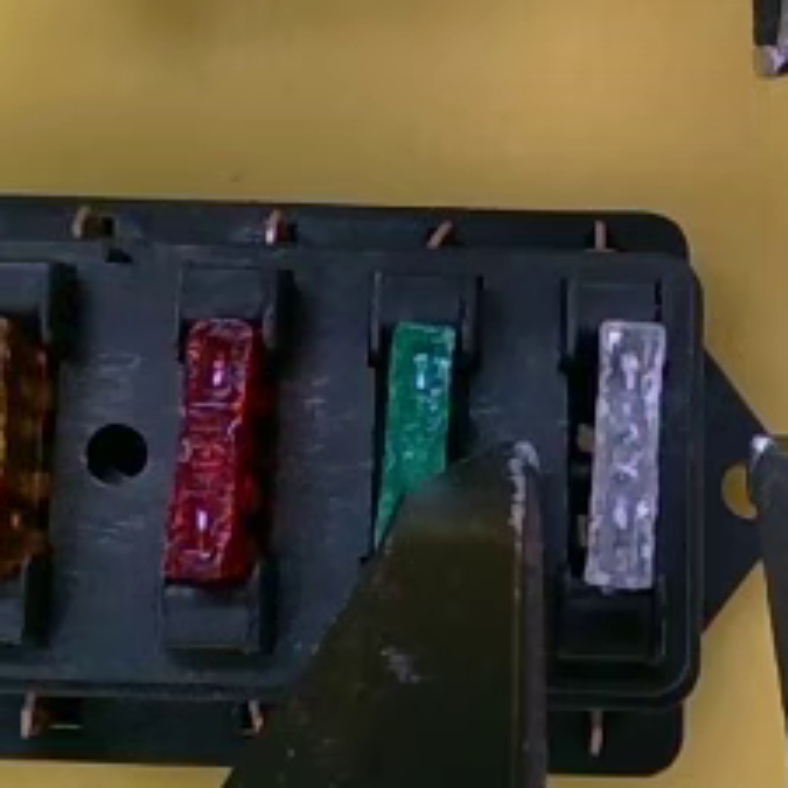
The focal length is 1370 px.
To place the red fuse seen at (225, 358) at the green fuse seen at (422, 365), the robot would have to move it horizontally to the right in the image.
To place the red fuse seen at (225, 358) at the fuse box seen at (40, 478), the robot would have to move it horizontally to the left in the image.
